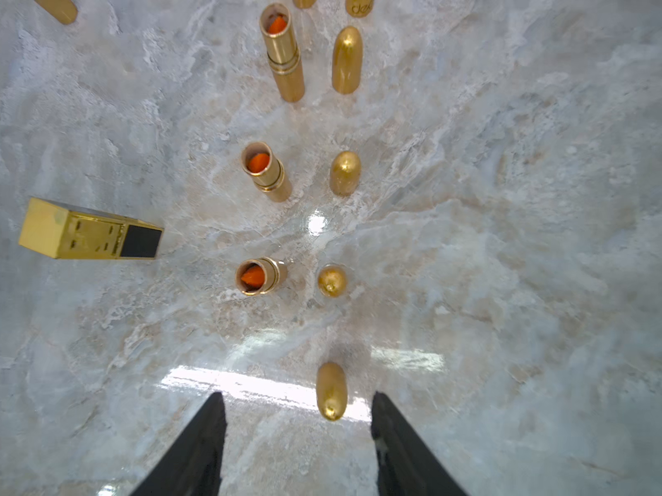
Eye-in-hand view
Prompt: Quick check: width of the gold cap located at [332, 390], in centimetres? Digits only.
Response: 1.8

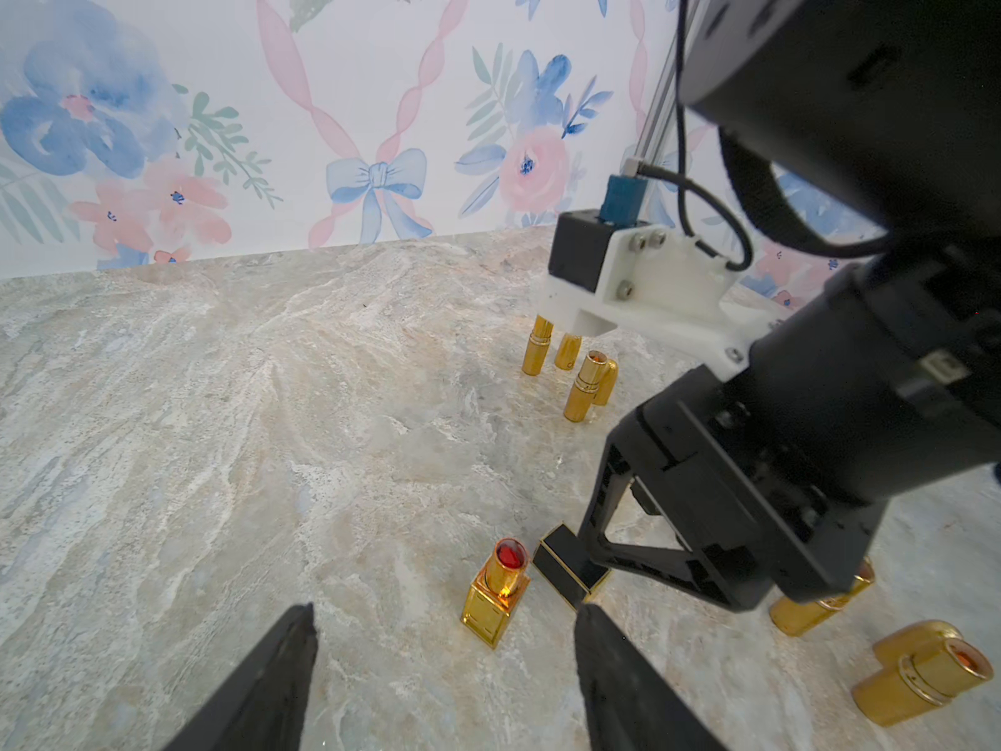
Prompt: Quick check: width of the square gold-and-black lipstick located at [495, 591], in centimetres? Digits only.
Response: 2.3

